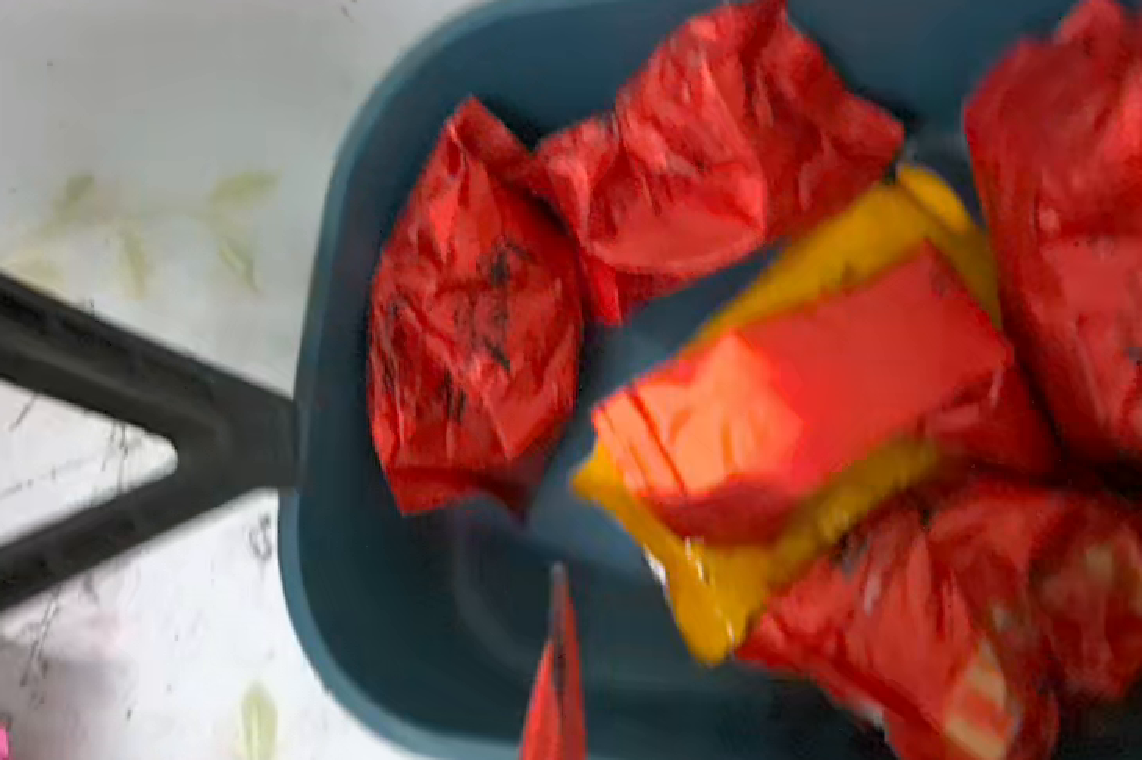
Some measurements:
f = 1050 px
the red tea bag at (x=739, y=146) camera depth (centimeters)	23.6
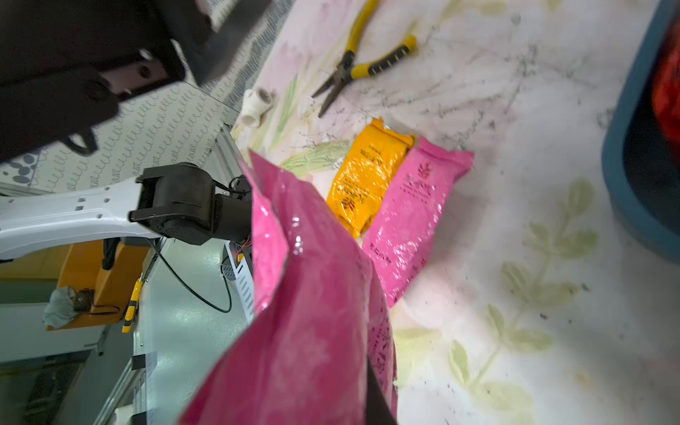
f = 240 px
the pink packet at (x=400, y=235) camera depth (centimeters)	19.5
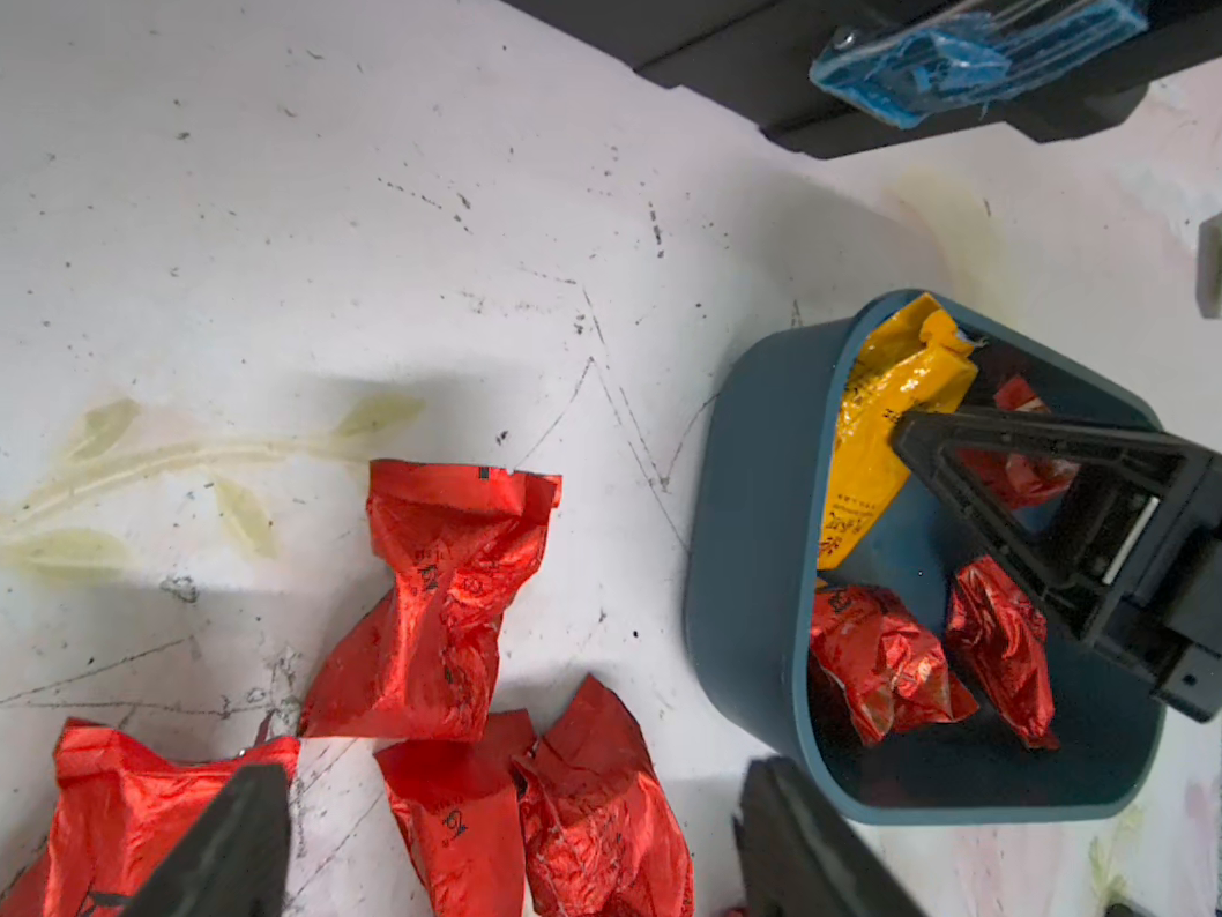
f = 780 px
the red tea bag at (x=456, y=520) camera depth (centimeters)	20.8
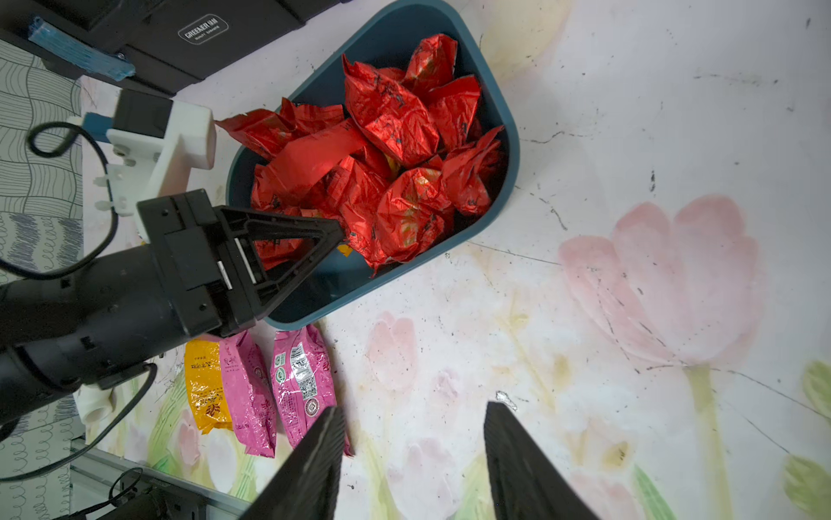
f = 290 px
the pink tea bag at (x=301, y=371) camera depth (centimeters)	28.2
